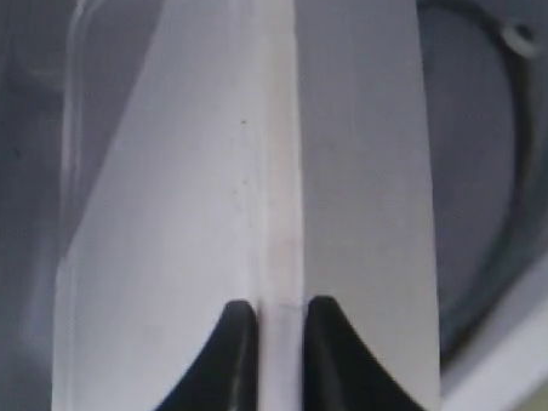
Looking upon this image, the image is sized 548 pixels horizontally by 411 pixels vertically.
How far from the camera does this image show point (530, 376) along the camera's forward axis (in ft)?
0.71

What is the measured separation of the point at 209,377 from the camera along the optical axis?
87 millimetres

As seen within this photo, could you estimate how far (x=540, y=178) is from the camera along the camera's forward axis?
0.640 feet

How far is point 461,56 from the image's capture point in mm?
229

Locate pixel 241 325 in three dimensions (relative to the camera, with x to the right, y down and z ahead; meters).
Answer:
(-0.006, 0.021, 0.104)

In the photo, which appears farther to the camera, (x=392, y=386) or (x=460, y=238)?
(x=460, y=238)

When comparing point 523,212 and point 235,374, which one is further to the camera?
point 523,212

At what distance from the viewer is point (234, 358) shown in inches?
3.71

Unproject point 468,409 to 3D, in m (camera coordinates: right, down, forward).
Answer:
(0.072, 0.075, 0.225)

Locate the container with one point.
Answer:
[170,222]

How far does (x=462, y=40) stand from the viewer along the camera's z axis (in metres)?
0.23

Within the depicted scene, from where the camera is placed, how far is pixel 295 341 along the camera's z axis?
0.11m

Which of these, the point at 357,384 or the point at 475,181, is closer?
the point at 357,384

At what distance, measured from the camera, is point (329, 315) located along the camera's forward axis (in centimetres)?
10.9

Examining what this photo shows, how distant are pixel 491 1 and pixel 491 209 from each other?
0.08m

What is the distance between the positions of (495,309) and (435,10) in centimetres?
12.2

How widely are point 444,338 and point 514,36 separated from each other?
0.360ft

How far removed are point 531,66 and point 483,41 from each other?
2.5 centimetres
